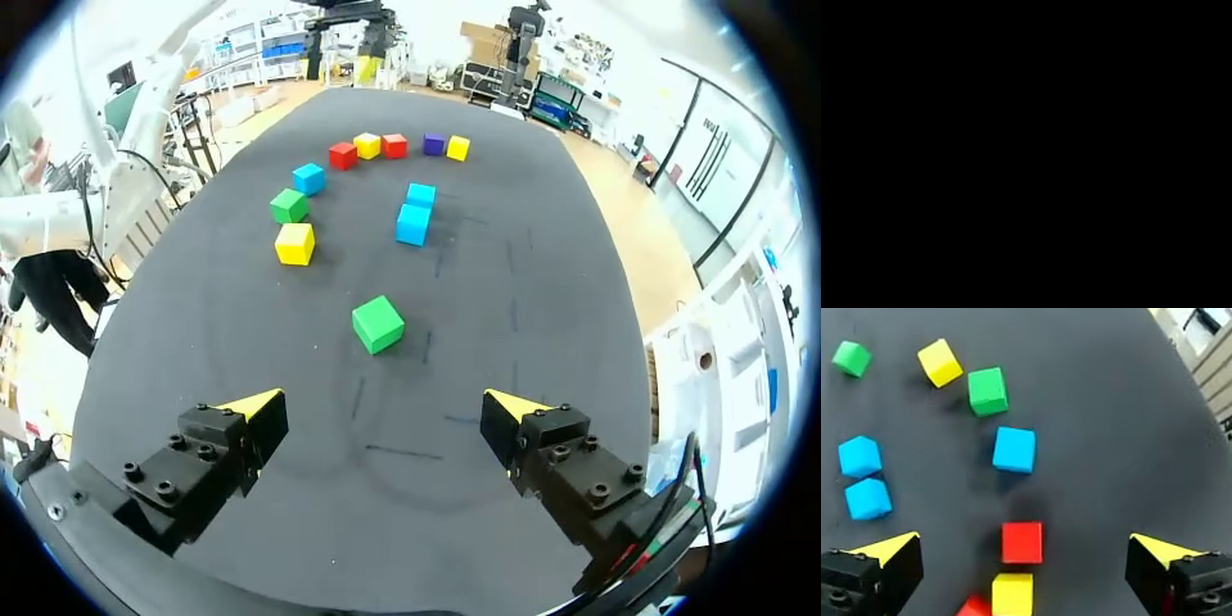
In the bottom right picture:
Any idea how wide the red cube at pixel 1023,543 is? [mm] 31 mm or so.
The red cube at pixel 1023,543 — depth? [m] Roughly 0.204 m.
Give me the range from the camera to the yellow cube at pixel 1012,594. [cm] The yellow cube at pixel 1012,594 sits about 19.3 cm away.
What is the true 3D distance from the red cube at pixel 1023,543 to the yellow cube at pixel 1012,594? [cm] 4.3 cm
